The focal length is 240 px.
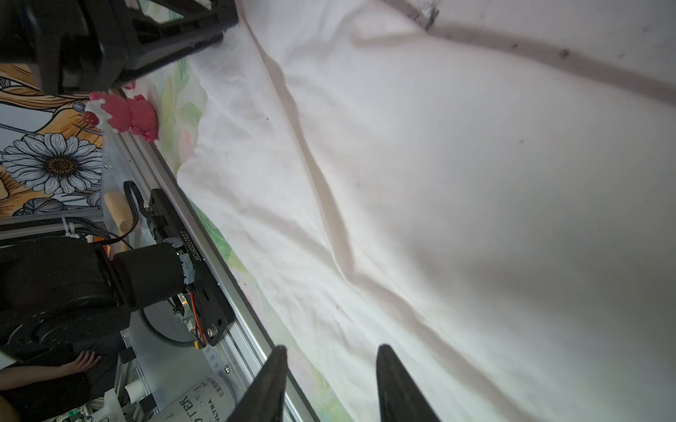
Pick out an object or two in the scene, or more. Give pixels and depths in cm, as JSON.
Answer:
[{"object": "white garment", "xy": [438, 183], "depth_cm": 12.0}]

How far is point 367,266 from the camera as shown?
0.500 ft

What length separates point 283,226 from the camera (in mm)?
192

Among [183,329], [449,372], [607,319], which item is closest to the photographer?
[607,319]

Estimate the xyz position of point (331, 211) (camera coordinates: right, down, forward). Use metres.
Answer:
(-0.001, -0.006, 0.162)

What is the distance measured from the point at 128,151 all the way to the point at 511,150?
0.495 meters

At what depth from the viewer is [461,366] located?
0.131 metres

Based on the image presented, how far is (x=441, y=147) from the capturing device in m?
0.117

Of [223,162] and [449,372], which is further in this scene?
[223,162]

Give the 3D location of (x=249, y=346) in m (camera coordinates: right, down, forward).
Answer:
(-0.094, 0.132, 0.266)

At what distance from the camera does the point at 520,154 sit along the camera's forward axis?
0.328 feet

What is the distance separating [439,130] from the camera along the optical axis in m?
0.116

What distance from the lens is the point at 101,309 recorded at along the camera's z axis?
0.208 meters

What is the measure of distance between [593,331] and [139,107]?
417mm

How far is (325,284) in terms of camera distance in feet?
0.581

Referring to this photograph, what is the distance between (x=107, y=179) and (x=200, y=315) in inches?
14.52

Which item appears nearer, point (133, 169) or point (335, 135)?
point (335, 135)

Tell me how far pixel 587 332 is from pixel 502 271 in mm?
36
